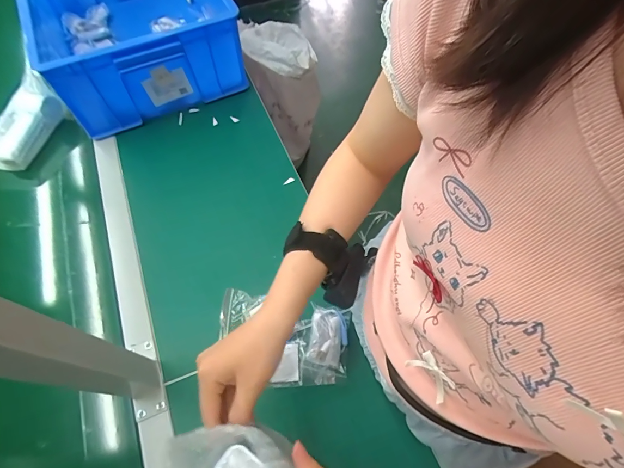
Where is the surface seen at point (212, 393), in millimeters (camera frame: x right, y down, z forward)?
(-81, 130, 292)

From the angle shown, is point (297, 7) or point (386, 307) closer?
point (386, 307)

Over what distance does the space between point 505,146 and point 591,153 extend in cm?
3.7

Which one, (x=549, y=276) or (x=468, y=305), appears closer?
(x=549, y=276)

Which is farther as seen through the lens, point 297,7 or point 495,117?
point 297,7

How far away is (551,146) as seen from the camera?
158 millimetres

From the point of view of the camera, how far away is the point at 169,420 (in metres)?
0.467

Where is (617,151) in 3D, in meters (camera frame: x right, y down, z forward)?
(0.116, -0.031, 0.136)

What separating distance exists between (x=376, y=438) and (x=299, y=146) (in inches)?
41.42

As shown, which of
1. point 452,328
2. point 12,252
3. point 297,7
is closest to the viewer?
point 452,328

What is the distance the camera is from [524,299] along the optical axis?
18.2 cm

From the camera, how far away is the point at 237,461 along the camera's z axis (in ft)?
0.862

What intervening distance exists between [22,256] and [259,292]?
3.251ft

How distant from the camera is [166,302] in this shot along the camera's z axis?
81.1 centimetres

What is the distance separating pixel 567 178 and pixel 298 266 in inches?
9.08

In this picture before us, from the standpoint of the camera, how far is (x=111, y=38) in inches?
31.18

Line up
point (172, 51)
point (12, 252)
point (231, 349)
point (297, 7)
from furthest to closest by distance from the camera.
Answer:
point (297, 7) → point (12, 252) → point (172, 51) → point (231, 349)

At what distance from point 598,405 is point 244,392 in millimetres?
229

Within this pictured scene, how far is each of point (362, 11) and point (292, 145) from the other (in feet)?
5.597

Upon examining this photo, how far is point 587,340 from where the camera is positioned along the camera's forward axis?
0.161 metres

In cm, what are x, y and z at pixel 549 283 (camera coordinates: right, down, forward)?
(11.4, 2.4, 17.2)

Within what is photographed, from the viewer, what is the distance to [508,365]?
19.5 centimetres

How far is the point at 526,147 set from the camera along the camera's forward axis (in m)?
0.167
